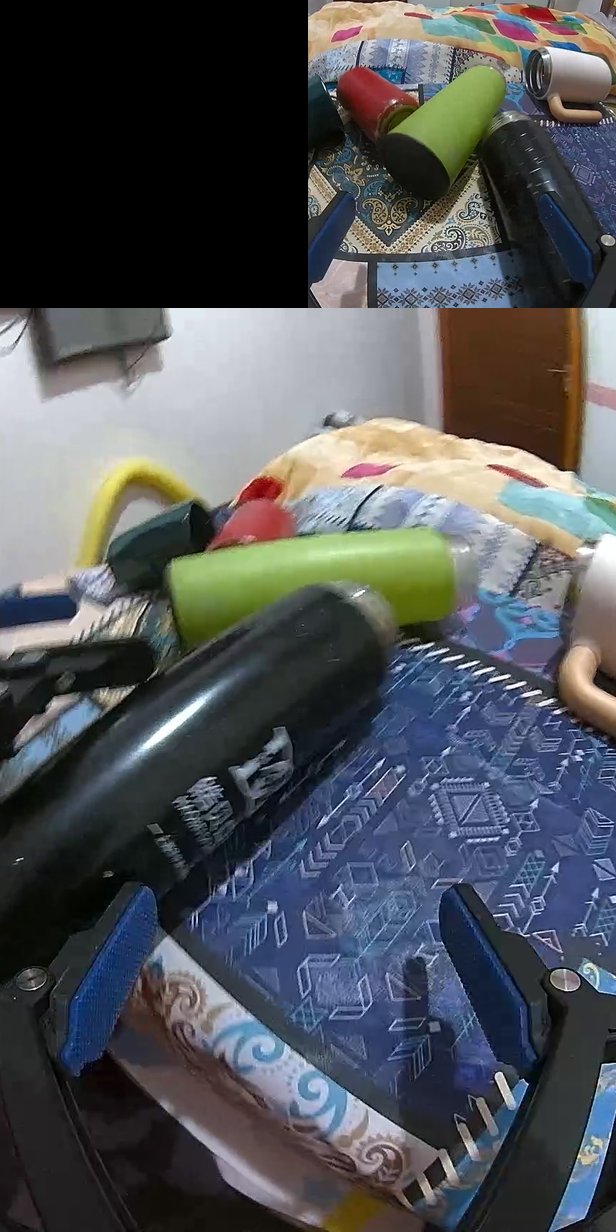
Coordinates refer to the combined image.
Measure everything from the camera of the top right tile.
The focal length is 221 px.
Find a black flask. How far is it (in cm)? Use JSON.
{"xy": [533, 182], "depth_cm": 13.2}
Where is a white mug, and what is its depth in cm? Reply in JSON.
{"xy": [572, 75], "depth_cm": 27.4}
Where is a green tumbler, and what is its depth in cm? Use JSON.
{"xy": [443, 128], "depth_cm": 16.6}
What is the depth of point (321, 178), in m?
0.187
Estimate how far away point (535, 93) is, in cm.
32.0
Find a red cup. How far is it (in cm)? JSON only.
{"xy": [372, 103], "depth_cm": 20.2}
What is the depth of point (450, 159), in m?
0.157
